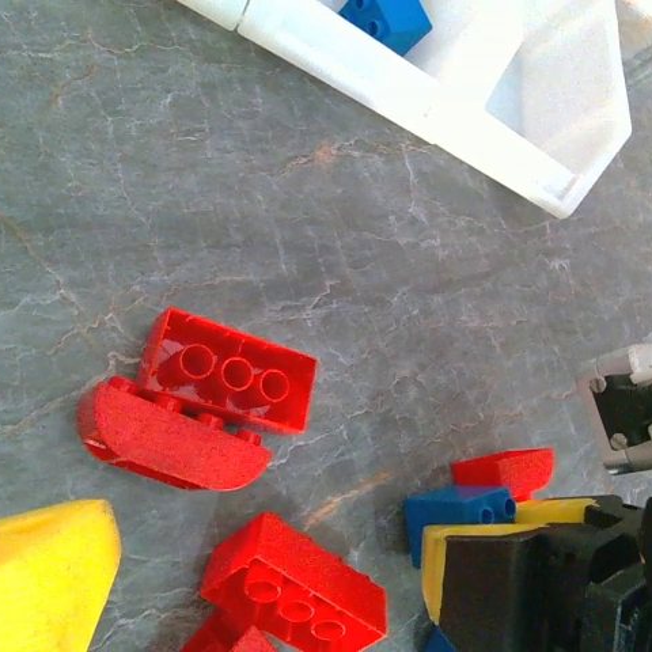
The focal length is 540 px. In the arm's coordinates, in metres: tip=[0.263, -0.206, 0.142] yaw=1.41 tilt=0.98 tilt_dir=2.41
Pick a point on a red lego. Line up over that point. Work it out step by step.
Red lego: at (226, 372)
Going straight down, the gripper lands at: (148, 515)
Gap right in the picture ≈ 0.018 m
Gap up in the picture ≈ 0.053 m
Picture right, in the arm's axes = (cos(yaw), sin(yaw)) = (cos(1.41), sin(1.41)) = (0.160, 0.987)
Picture up, in the arm's axes = (-sin(yaw), cos(yaw)) = (-0.987, 0.160)
Move = gap right · picture right + gap up · picture up = 0.018 · (0.160, 0.987) + 0.053 · (-0.987, 0.160) = (-0.049, 0.026) m
Goal = tip + move = (0.263, -0.206) + (-0.049, 0.026) = (0.214, -0.180) m
Distance to move = √((-0.049)² + 0.026²) = 0.055 m
Lined up before moving (within 0.02 m)? 0.055 ≥ 0.02, so no
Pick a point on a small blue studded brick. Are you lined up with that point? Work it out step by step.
Small blue studded brick: at (451, 505)
Going straight down, the gripper lands at: (148, 515)
Gap right in the picture ≈ 0.119 m
Gap up in the picture ≈ 0.003 m
Picture right, in the arm's axes = (cos(yaw), sin(yaw)) = (cos(1.41), sin(1.41)) = (0.160, 0.987)
Picture up, in the arm's axes = (-sin(yaw), cos(yaw)) = (-0.987, 0.160)
Move = gap right · picture right + gap up · picture up = 0.119 · (0.160, 0.987) + 0.003 · (-0.987, 0.160) = (0.016, 0.118) m
Goal = tip + move = (0.263, -0.206) + (0.016, 0.118) = (0.279, -0.088) m
Distance to move = √(0.016² + 0.118²) = 0.119 m
Lined up (within 0.02 m)? 0.119 ≥ 0.02, so no
